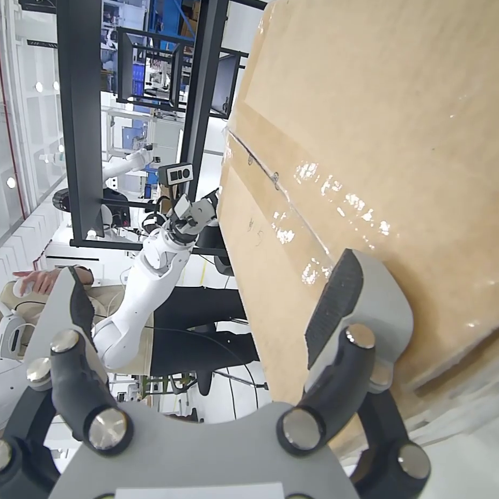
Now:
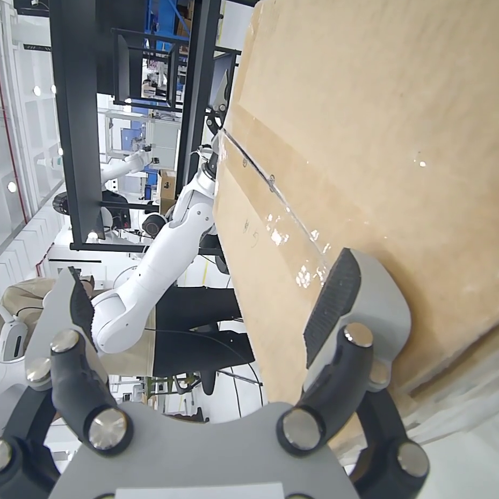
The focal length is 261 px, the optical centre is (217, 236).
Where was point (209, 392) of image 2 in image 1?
[205, 392]
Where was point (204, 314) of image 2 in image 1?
[202, 314]
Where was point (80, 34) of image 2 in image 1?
[86, 31]
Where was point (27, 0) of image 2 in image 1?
out of view
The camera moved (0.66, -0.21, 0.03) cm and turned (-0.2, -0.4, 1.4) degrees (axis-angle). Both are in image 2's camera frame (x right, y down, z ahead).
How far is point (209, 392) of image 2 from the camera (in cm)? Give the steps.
Match in image 1: (205, 392)
Lens distortion: small
With the camera's turn undone = (205, 392) rotated by (0.2, 0.4, -1.4) degrees = (211, 391)
Parallax in x = 211 − 209 = 2 px, too small to triangulate
Depth ≈ 119.7 cm
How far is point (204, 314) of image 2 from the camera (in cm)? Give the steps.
Match in image 1: (202, 314)
Lens distortion: small
With the camera's turn undone = (202, 314) rotated by (0.2, 0.4, -1.4) degrees = (206, 313)
Parallax in x = 206 − 204 = 2 px, too small to triangulate
Depth ≈ 88.3 cm
